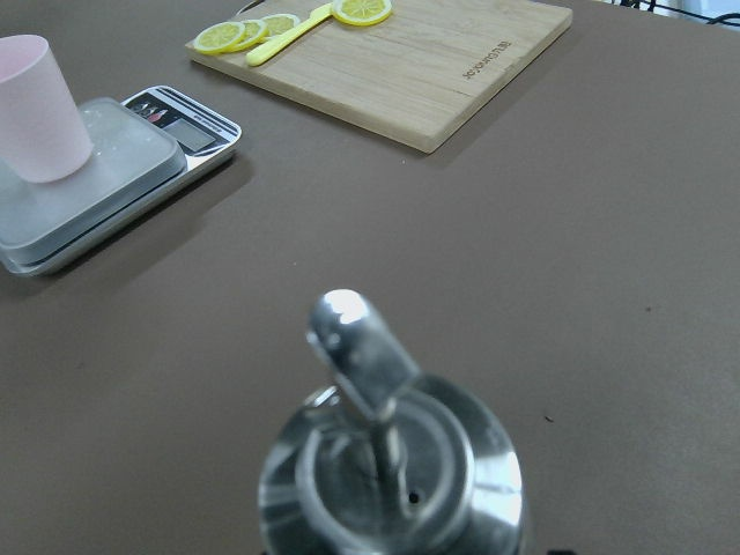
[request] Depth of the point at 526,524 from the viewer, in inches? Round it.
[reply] roughly 10 in
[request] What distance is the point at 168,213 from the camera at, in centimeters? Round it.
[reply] roughly 42 cm
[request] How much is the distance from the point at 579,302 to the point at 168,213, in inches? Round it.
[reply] roughly 12 in
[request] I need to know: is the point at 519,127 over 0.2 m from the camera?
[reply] yes
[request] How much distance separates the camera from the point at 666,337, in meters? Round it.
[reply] roughly 0.30 m
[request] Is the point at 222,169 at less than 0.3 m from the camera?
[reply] no
